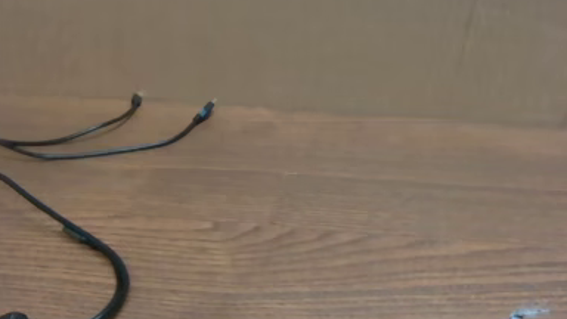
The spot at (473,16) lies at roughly 56.0 cm from the camera.
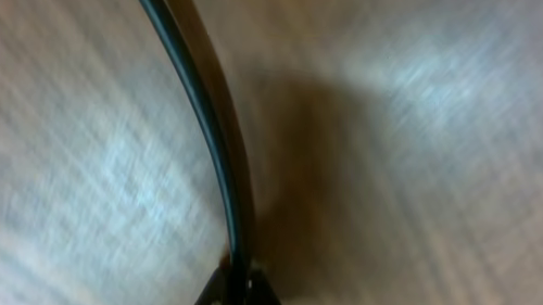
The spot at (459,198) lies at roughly 8.2 cm from the camera.
